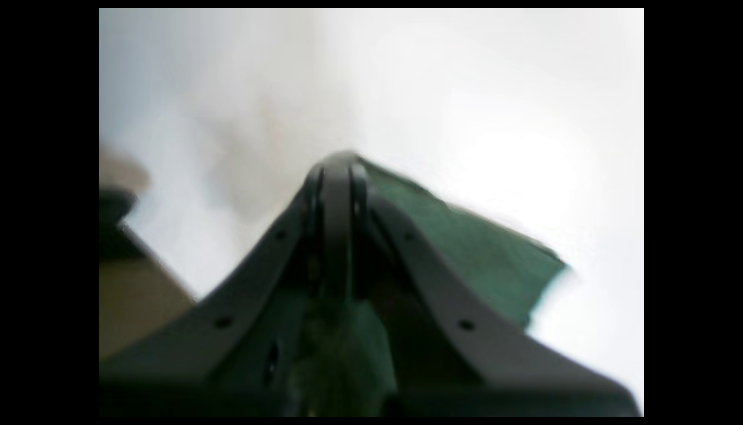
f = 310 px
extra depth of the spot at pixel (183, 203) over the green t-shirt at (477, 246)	2.4 inches
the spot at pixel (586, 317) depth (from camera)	9.3 inches
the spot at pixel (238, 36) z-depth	10.8 inches
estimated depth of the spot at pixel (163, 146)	12.0 inches
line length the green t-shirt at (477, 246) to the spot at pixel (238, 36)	11.0 inches
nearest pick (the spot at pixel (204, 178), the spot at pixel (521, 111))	the spot at pixel (521, 111)
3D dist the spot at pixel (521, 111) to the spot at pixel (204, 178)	11.2 inches
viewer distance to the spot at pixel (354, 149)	10.3 inches
